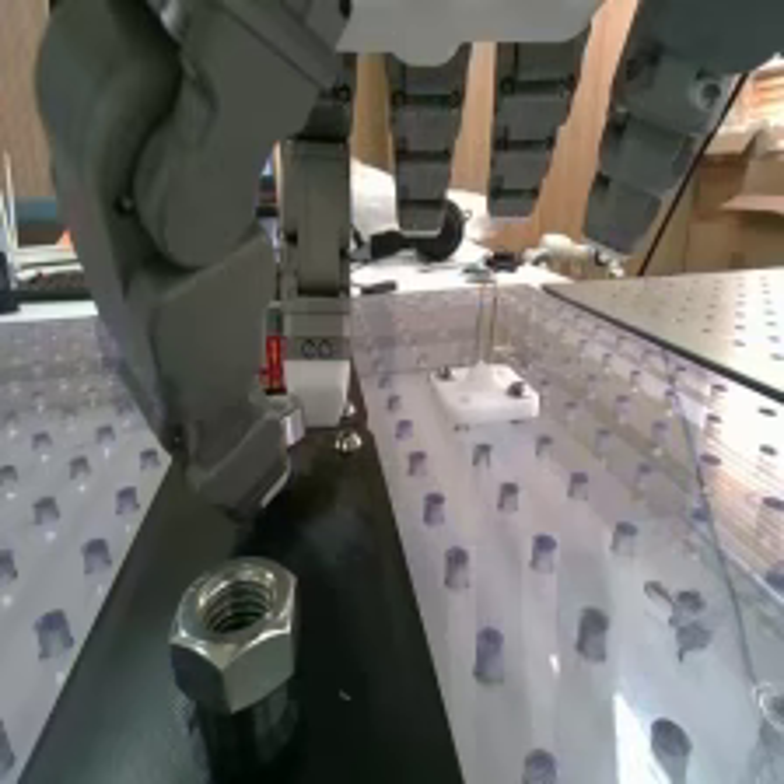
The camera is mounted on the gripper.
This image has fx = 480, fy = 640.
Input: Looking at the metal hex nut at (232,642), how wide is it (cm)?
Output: ~1.9 centimeters
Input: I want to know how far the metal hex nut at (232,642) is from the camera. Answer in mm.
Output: ~71 millimeters
